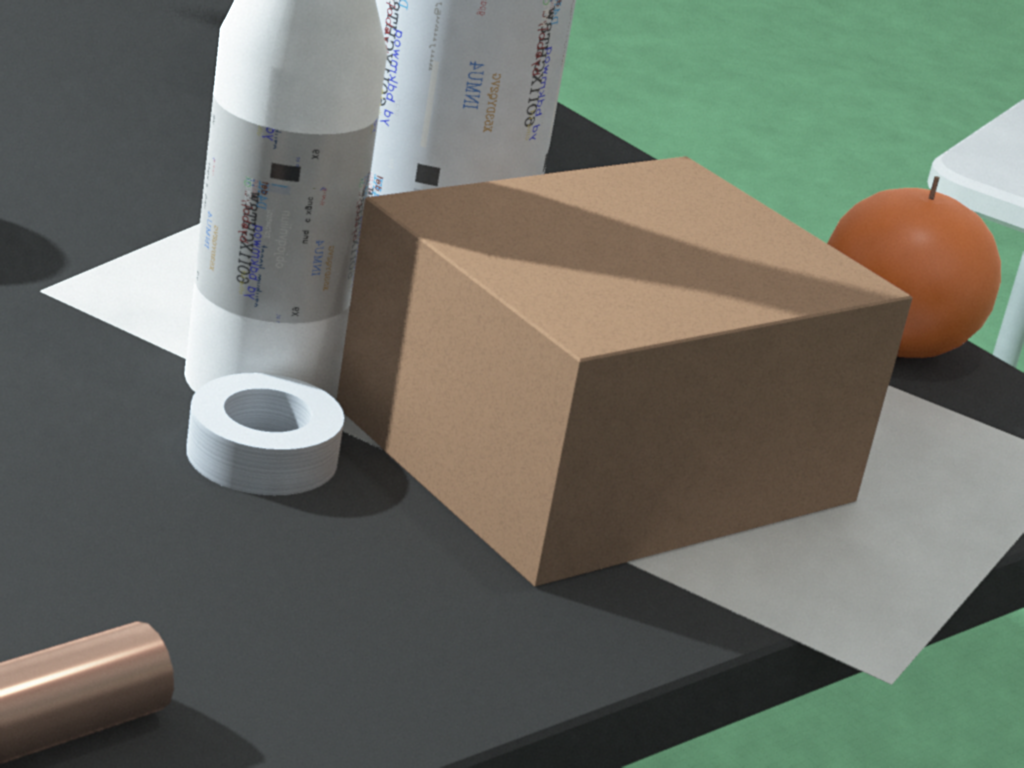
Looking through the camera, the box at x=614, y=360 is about 70.4cm away.
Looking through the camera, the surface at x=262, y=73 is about 74.7cm away.
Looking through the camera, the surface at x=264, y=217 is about 77.1cm away.
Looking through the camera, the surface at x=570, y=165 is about 108.3cm away.
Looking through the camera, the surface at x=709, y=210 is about 82.4cm away.
